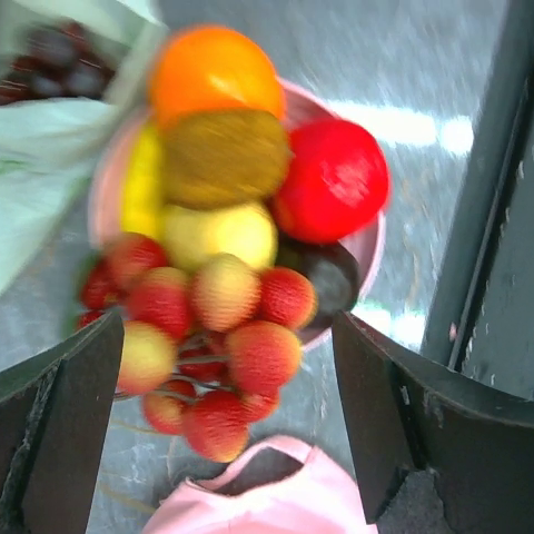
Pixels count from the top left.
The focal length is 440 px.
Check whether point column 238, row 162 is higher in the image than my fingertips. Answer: Yes.
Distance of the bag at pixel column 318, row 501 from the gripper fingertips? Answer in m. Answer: 0.247 m.
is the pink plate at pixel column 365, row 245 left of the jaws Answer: no
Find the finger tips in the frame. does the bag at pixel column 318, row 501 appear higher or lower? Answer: The bag at pixel column 318, row 501 is lower in the frame.
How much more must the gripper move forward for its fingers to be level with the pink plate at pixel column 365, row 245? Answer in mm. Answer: Estimated 127 mm.
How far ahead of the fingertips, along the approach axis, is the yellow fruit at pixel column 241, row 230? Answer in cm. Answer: The yellow fruit at pixel column 241, row 230: 9.7 cm.
